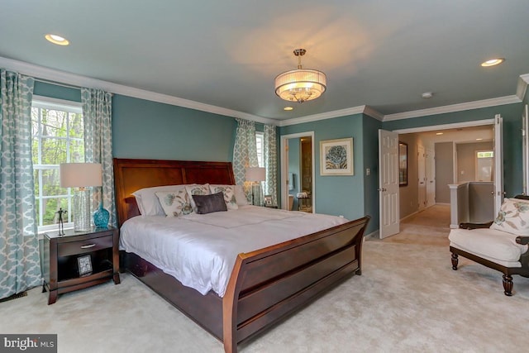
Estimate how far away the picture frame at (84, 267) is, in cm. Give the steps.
Edge pixels: (84, 255), (84, 276)
True span ~ 23.4 cm
Span in pixels = 276 - 255 = 21 px
Focal length ~ 260 px
Depth = focal length * true span / span in pixels = 260 * 23.4 / 21 = 289.7 cm
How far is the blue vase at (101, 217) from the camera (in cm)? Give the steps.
Edge pixels: (100, 202), (100, 228)
True span ~ 31.3 cm
Span in pixels = 228 - 202 = 26 px
Depth = focal length * true span / span in pixels = 260 * 31.3 / 26 = 313.0 cm
